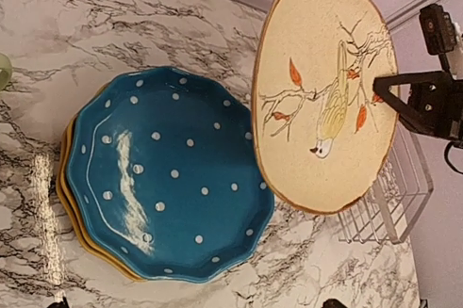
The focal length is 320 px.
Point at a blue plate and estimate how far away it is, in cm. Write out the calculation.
Position in the image: (172, 193)
Opposite edges: (138, 72), (196, 282)
Span in pixels = sqrt((196 - 138)**2 + (282 - 72)**2) = 218 px
Actual span ~ 19.2 cm
Depth = focal length * actual span / span in pixels = 320 * 19.2 / 218 = 28.2 cm
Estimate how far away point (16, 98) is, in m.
0.268
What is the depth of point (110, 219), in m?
0.245
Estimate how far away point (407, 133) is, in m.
0.679
